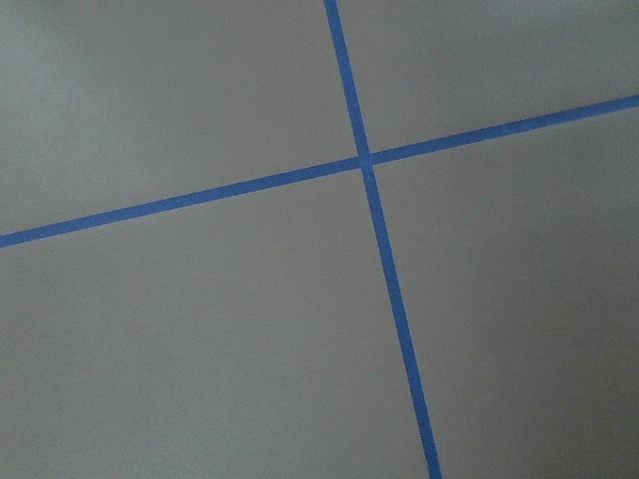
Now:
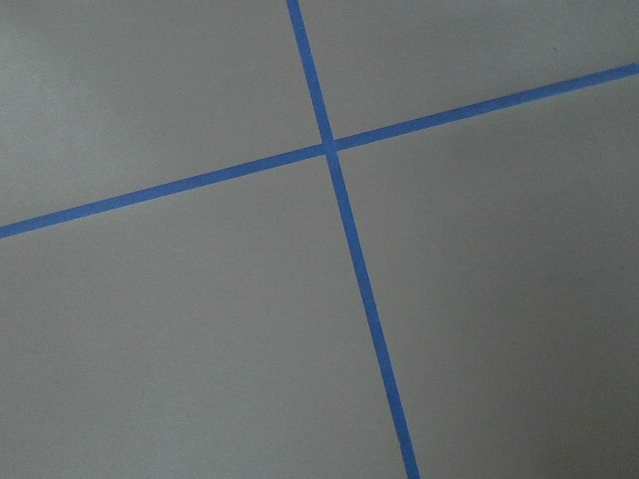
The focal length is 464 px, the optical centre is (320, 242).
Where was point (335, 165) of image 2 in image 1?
[371, 179]
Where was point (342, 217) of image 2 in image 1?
[376, 232]
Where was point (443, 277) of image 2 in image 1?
[477, 297]
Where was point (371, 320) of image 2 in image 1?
[402, 338]
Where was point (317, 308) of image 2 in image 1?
[347, 324]
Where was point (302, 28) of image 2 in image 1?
[341, 38]
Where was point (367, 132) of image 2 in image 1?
[404, 146]
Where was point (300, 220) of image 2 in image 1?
[332, 233]
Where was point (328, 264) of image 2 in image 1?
[360, 280]
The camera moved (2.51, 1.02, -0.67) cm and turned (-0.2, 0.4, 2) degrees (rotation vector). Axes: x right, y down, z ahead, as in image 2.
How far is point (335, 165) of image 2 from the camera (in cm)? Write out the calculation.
Same point in image 1: (371, 179)
Lens distortion: small
With the camera's turn undone = (371, 179) rotated by (0.2, -0.4, -2) degrees = (365, 176)
Disparity in x = 365 − 335 = 30 px
Pixels from centre = 365 − 320 = 45 px
Depth = (focal length × move right − pixels from centre × move ahead) ÷ disparity = (464 × 2.51 − 45 × (-0.67)) ÷ 30 = (1164.64 − (-30.15)) ÷ 30 = 1194.79 ÷ 30 = 39.8 cm
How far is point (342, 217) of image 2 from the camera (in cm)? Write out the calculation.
Same point in image 1: (376, 232)
Lens distortion: small
With the camera's turn undone = (376, 232) rotated by (0.2, -0.4, -2) degrees = (372, 228)
Disparity in x = 372 − 342 = 30 px
Pixels from centre = 372 − 320 = 52 px
Depth = (focal length × move right − pixels from centre × move ahead) ÷ disparity = (464 × 2.51 − 52 × (-0.67)) ÷ 30 = (1164.64 − (-34.84)) ÷ 30 = 1199.48 ÷ 30 = 40.0 cm
